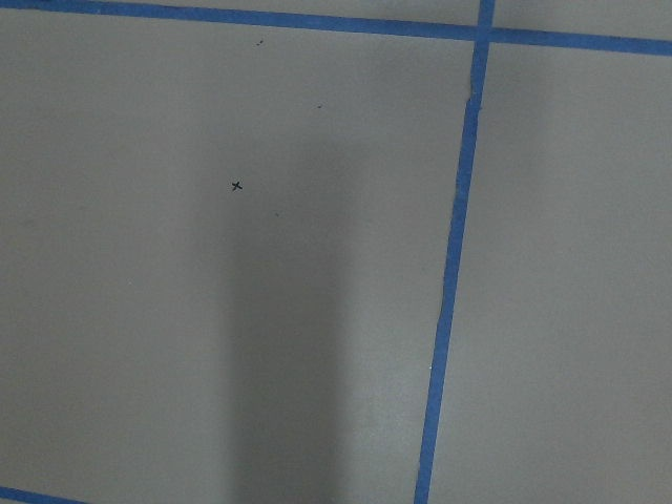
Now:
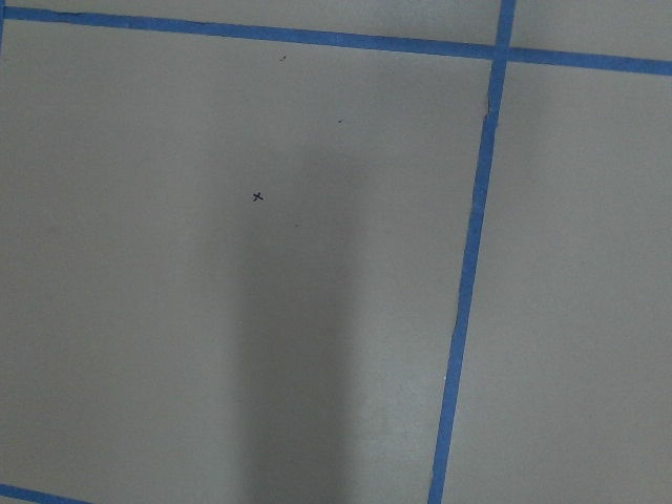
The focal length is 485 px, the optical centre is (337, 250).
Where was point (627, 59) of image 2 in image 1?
[613, 38]
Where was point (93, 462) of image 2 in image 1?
[76, 459]
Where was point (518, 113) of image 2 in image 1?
[501, 96]
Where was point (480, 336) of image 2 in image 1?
[466, 325]
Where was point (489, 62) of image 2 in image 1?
[472, 43]
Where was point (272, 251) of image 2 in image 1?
[253, 242]
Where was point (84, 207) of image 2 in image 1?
[59, 199]
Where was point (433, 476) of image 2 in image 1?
[420, 467]
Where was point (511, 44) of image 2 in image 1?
[494, 24]
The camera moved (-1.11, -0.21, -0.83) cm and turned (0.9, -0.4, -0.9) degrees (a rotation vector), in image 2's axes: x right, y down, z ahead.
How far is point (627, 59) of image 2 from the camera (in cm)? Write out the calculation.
In image 1: (613, 38)
Lens distortion: small
With the camera's turn undone = (613, 38) rotated by (-0.9, 0.4, 0.9) degrees = (619, 51)
Shift in x = 619 - 627 = -8 px, too small to triangulate
Depth: about 34.1 cm
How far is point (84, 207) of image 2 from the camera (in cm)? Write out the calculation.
In image 1: (59, 199)
Lens distortion: small
With the camera's turn undone = (59, 199) rotated by (-0.9, 0.4, 0.9) degrees = (65, 203)
Shift in x = 65 - 84 = -19 px
Pixels from centre = 65 - 337 = -272 px
Depth = (focal length * move right - pixels from centre * move ahead) / shift = (485 * (-1.11) - (-272) * (-0.83)) / (-19) = (-538.35 - 225.76) / (-19) = -764.11 / (-19) = 40.2 cm
